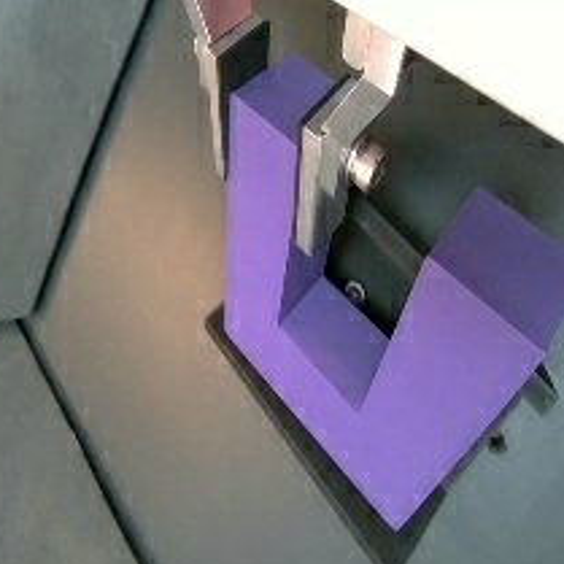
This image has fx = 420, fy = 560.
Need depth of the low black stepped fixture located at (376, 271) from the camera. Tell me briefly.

Estimated at 20.2 cm.

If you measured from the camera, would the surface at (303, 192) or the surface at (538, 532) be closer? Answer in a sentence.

That would be the surface at (303, 192).

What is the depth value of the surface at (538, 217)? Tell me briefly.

17.9 cm or so.

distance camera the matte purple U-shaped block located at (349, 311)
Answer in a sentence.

The depth is 17.9 cm.

